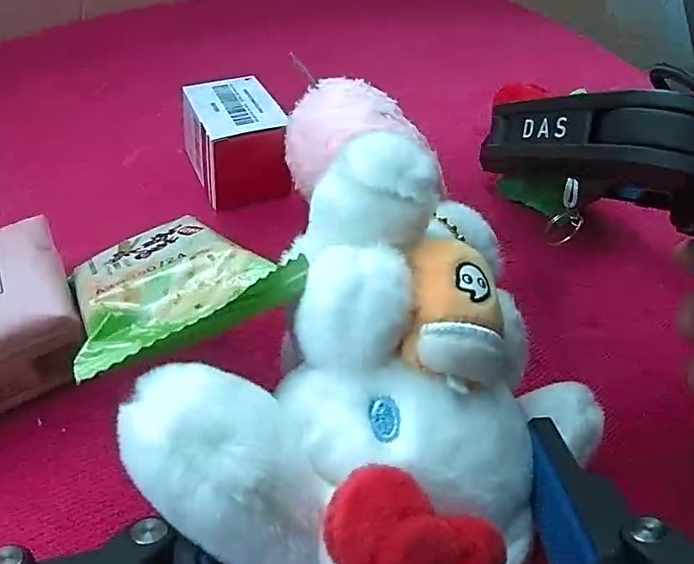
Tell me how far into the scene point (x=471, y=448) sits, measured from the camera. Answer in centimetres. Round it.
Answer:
Roughly 8 cm from the viewpoint.
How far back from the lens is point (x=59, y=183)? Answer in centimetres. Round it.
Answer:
It's 19 cm away.
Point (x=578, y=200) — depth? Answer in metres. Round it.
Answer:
Close to 0.21 m.
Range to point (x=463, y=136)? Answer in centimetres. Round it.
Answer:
25 cm from the camera.
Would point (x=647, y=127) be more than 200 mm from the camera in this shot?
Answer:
No.
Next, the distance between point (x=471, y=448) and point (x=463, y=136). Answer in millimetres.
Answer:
Straight line: 204 mm.
